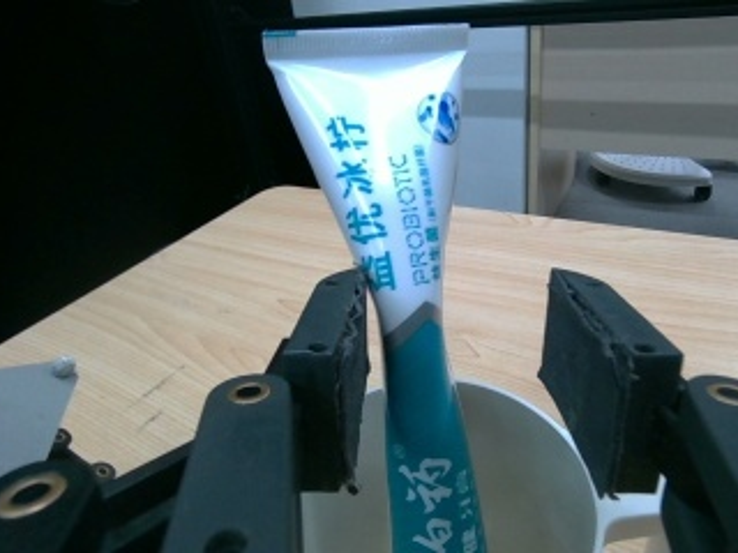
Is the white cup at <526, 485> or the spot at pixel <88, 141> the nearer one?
The white cup at <526, 485>
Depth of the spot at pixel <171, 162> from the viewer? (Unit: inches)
56 inches
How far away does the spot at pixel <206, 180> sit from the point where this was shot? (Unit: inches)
60 inches
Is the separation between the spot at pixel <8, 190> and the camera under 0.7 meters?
No
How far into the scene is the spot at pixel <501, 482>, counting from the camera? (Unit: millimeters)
142 millimeters
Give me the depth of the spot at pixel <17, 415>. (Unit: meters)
0.13 meters
